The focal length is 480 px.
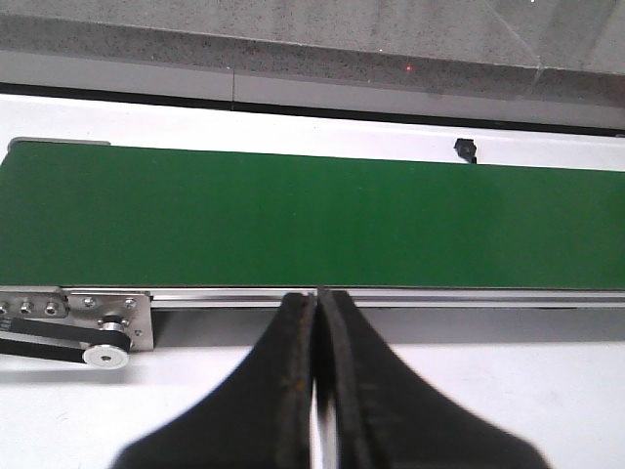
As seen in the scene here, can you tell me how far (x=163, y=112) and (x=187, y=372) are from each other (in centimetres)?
34.2

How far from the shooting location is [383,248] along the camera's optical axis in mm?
366

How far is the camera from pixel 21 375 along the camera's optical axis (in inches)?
12.93

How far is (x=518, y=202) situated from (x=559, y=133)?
311 millimetres

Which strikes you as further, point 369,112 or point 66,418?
point 369,112

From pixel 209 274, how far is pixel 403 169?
8.29 inches

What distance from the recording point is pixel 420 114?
0.641 m

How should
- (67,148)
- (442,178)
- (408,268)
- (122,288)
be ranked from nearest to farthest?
(122,288) → (408,268) → (67,148) → (442,178)

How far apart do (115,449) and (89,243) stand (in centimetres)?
13.4

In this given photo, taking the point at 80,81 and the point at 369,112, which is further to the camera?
the point at 369,112

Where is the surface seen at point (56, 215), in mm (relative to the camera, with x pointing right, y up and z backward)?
(-184, -2, -346)

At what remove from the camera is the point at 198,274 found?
12.80 inches

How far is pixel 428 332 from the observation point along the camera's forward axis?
15.85 inches

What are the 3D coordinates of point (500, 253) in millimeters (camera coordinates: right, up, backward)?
(148, -32, -379)

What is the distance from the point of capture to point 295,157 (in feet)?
1.424

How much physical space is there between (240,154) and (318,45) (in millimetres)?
200

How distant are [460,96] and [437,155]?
0.304 ft

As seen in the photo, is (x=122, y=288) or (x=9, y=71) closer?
(x=122, y=288)

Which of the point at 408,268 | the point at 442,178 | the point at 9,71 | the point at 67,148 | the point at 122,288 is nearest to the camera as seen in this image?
the point at 122,288

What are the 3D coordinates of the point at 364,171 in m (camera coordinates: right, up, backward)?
(0.047, 0.037, -0.434)

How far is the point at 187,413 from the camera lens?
2.61 inches

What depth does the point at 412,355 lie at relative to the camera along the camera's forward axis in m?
0.385

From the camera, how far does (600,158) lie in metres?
0.639
